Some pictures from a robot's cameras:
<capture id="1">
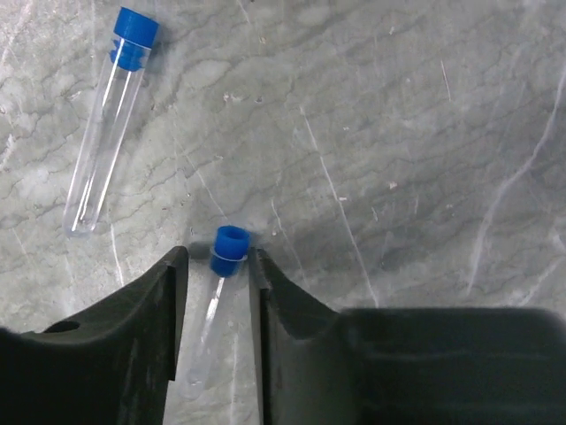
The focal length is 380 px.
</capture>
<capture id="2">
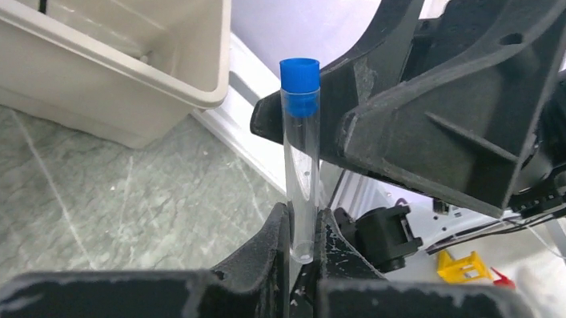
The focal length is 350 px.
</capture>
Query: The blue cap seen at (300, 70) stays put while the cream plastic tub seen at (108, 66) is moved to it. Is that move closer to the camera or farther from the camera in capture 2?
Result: Closer.
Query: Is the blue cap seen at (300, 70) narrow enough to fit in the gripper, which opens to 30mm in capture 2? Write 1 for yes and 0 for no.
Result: 1
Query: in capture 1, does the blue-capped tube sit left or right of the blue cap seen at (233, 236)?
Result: Left.
